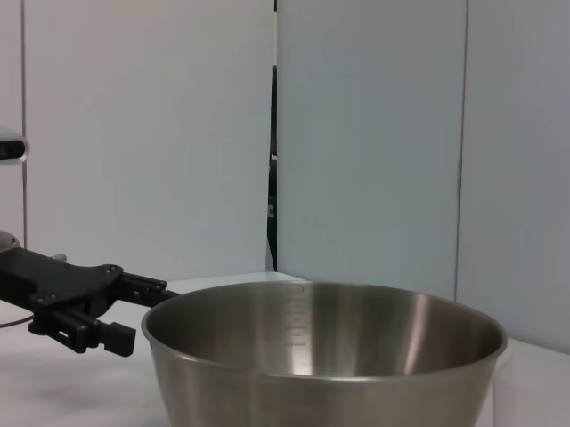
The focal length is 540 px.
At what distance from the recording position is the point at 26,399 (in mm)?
440

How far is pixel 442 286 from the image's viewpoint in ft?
2.352

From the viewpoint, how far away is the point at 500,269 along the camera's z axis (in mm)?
646

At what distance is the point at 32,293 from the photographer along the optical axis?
393 mm

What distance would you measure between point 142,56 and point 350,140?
35.2cm

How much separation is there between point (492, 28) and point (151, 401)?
54.1 centimetres

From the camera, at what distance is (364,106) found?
0.809 m

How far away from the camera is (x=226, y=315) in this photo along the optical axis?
41.2cm

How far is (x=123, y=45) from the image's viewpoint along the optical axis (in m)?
0.833

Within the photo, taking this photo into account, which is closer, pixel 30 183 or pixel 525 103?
pixel 525 103

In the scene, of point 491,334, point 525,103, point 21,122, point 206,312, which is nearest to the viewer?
point 491,334

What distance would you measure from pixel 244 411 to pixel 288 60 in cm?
78.9

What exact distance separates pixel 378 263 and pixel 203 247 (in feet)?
1.050

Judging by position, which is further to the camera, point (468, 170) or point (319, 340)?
point (468, 170)

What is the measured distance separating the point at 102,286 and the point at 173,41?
22.76 inches

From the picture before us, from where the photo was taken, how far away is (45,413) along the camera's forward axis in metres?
0.418

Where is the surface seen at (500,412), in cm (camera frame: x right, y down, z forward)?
(16.7, 15.8, 43.4)

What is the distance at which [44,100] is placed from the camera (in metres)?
0.777

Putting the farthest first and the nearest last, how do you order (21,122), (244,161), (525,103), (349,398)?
(244,161) > (21,122) > (525,103) > (349,398)

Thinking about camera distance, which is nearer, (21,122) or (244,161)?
(21,122)

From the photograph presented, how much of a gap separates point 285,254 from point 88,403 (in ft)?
1.952

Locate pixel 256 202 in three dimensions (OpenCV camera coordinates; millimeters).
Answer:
(-64, -23, 1009)

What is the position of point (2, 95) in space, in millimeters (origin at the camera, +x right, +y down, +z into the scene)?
(-395, -163, 745)
